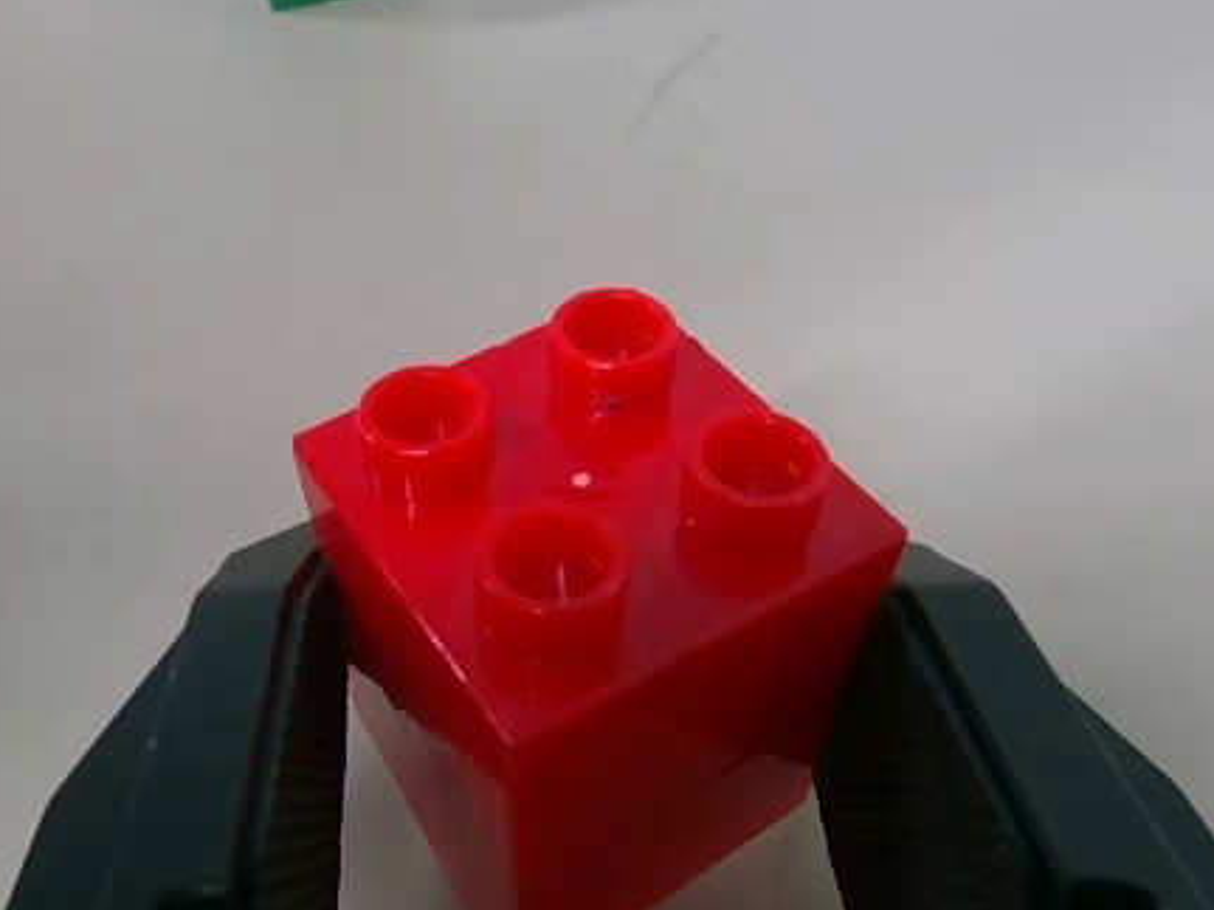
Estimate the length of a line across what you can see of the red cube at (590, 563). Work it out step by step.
Real span ~ 4.4 cm
Edges: (466, 360), (754, 832)
Apparent span = sqrt((754 - 466)**2 + (832 - 360)**2) = 553 px
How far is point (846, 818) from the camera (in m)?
0.09
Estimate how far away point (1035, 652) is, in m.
0.07
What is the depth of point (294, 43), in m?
0.19
